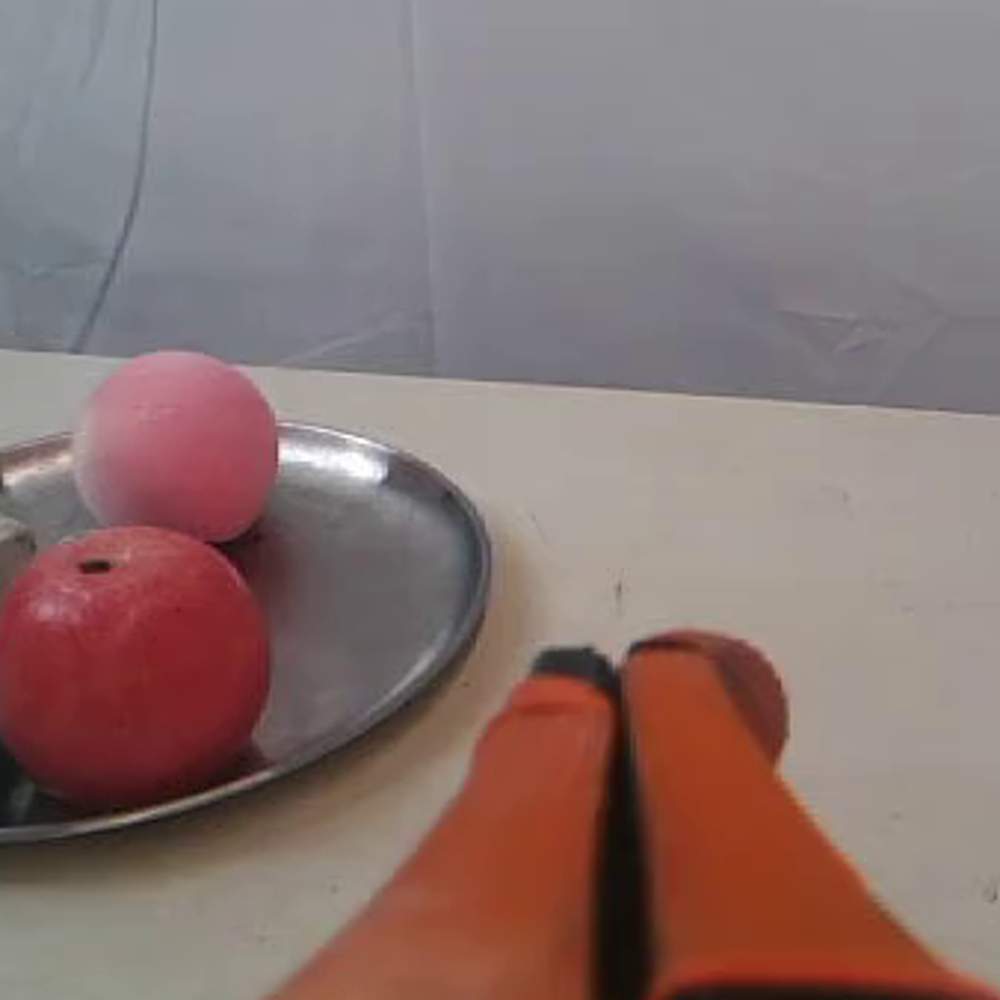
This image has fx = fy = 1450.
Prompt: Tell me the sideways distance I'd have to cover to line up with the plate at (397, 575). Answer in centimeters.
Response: 8.1 centimetres left

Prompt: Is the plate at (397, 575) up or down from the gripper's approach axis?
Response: down

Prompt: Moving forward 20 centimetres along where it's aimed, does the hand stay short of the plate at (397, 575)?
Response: yep

